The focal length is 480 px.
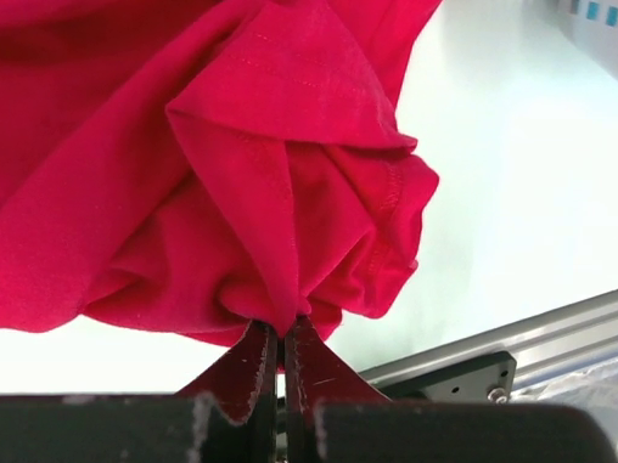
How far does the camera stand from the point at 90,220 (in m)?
0.15

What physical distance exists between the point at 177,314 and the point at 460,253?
20.1 centimetres

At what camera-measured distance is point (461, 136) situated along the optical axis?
10.05 inches

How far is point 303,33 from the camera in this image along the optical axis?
0.15 metres

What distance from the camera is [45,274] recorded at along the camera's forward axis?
14.8cm

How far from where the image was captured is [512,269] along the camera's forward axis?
1.044ft

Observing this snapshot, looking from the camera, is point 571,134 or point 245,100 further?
point 571,134

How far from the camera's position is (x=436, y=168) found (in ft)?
0.85

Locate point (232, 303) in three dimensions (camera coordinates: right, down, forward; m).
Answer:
(-0.022, 0.021, 0.137)

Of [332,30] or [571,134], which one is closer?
[332,30]

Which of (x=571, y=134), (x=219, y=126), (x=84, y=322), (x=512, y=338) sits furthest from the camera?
(x=512, y=338)

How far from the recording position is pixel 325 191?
0.16 meters

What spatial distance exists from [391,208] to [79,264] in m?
0.10

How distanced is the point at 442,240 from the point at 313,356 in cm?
20.6

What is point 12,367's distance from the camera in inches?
9.48

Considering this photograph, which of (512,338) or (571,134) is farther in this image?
(512,338)

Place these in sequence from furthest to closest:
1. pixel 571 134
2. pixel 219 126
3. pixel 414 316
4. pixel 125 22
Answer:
pixel 414 316, pixel 571 134, pixel 125 22, pixel 219 126

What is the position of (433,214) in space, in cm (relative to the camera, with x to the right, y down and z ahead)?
(7.1, -0.9, 27.6)

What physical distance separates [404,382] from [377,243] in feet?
0.66

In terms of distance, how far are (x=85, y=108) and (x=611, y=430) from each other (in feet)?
1.78

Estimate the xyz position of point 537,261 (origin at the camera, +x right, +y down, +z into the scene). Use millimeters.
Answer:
(152, 20, 322)

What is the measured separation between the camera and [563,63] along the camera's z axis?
9.91 inches

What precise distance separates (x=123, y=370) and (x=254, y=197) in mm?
177
